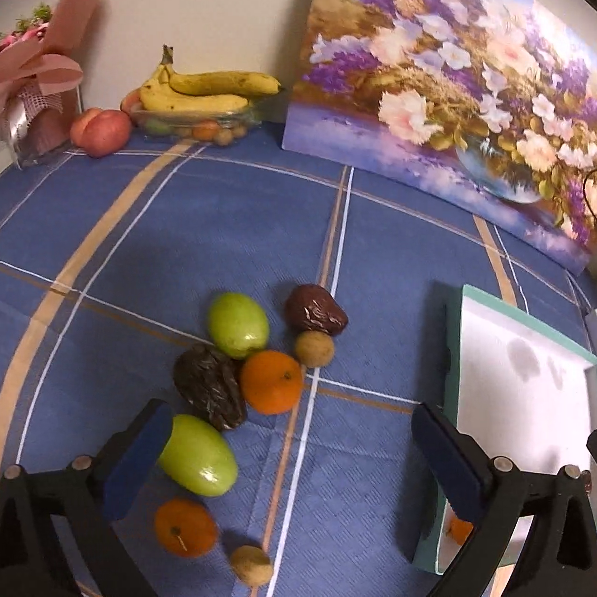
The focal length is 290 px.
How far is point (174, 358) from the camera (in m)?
0.187
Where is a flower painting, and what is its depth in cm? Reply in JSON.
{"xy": [491, 112], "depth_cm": 23.2}
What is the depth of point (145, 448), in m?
0.079
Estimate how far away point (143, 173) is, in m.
0.287
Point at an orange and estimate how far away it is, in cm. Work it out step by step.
Position in the image: (270, 375)
Edge pixels: (271, 350), (271, 414)
Size in the image = 414 - 350 = 64 px
Actual size: about 3.8 cm
Depth = focal length * actual size / size in the image = 290 * 3.8 / 64 = 17.2 cm
